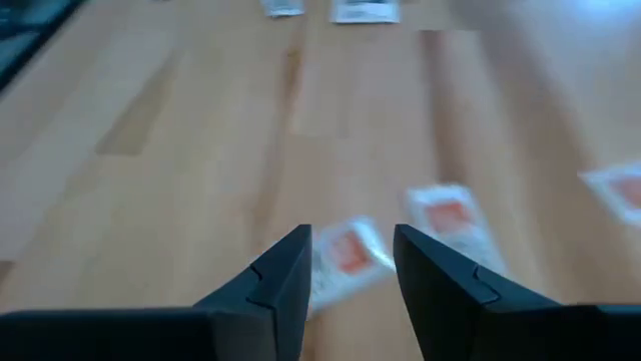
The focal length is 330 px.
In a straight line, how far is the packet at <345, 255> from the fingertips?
5.5 cm.
